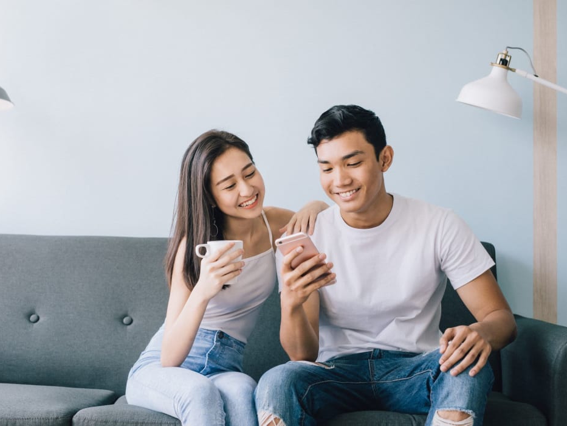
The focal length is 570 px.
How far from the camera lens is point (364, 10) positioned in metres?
2.32

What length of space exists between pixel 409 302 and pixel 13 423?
3.86ft

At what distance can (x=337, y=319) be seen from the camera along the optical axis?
1.72m

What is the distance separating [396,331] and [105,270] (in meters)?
1.12

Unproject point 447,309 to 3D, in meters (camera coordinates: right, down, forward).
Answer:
(0.59, 0.34, 2.04)

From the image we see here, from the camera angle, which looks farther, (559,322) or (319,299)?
(559,322)

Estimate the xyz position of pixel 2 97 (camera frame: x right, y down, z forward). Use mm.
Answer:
(-1031, -424, 2092)

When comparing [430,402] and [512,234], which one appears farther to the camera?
[512,234]

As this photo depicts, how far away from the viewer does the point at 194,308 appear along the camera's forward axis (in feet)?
5.17

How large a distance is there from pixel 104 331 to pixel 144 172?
0.68 meters

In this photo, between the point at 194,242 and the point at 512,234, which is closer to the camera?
the point at 194,242

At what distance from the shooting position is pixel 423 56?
7.55 feet

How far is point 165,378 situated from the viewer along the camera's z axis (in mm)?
1555

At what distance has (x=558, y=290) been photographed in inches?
90.3

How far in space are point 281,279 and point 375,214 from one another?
341 mm

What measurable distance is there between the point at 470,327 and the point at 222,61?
58.4 inches

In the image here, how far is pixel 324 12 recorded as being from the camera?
233cm

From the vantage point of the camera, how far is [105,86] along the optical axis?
7.92 feet

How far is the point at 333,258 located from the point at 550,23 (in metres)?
1.38

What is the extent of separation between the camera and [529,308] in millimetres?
2293

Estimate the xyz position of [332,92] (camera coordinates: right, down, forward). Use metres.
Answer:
(0.20, -0.49, 2.33)
